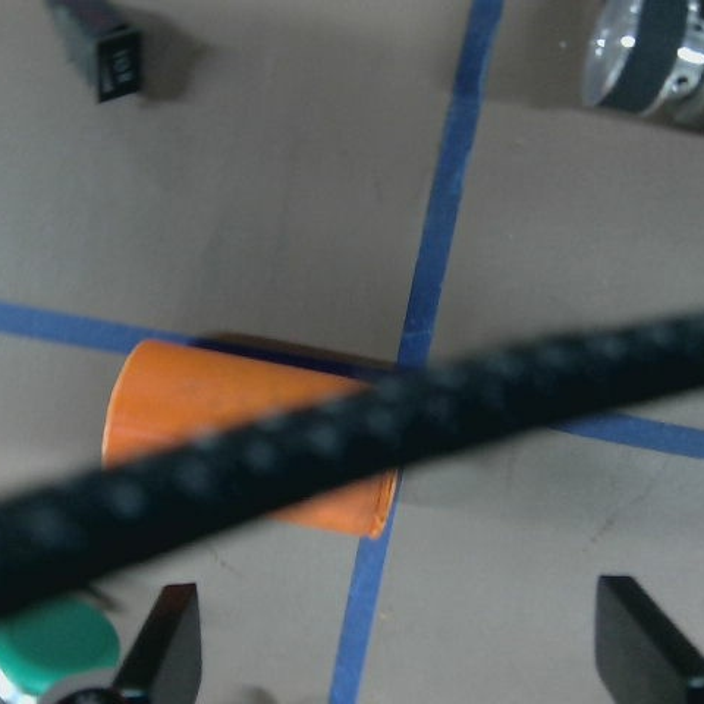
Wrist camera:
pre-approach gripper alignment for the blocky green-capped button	Left 10 cm and down 4 cm.
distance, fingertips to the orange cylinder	8 cm.
